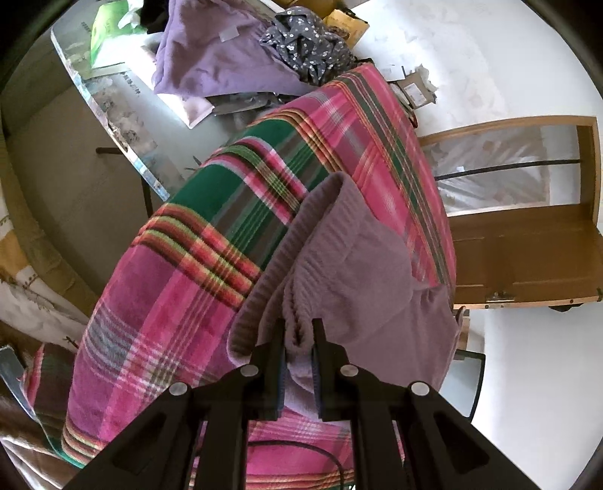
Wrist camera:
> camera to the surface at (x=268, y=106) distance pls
30.1cm
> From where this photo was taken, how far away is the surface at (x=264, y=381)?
7.5cm
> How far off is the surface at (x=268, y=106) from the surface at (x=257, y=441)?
41.7cm
